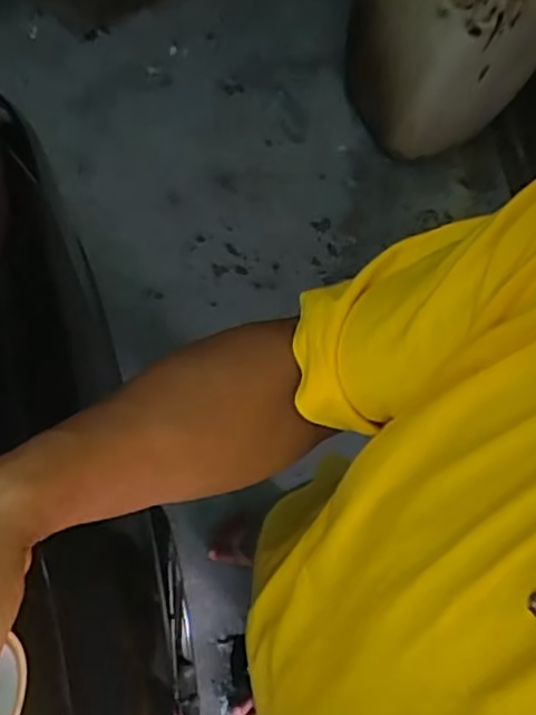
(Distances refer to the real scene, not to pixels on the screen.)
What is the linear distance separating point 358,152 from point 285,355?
1.42m

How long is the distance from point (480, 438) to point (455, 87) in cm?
130.1

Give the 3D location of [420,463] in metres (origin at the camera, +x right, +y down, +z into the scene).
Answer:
(0.068, 0.048, 0.320)

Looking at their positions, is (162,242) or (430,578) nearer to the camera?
(430,578)

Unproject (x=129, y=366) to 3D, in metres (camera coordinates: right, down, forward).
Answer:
(-0.288, 0.019, 1.436)

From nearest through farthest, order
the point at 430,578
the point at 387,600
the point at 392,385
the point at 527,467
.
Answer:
1. the point at 527,467
2. the point at 430,578
3. the point at 387,600
4. the point at 392,385

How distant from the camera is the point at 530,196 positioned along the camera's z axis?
31.4 cm

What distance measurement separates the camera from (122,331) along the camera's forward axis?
4.895 feet

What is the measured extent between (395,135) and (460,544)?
1.53 m

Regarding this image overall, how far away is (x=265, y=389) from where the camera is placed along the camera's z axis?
1.297 ft

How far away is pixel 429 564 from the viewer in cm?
29.7

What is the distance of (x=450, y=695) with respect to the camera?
27.8 centimetres

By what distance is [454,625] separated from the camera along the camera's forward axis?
0.916 feet

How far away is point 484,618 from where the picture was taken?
266 millimetres

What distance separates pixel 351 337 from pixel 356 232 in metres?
1.29

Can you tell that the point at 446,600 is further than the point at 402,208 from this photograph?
No

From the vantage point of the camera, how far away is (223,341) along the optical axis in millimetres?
409

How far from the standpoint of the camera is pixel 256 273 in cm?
157.2

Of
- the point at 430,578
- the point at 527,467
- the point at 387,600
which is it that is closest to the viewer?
the point at 527,467

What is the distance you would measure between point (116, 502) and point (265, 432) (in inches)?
3.71

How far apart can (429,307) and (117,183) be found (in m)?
1.41

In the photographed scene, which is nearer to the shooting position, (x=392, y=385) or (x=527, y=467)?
(x=527, y=467)

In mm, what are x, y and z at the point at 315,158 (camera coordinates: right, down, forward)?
(110, -469, 1716)
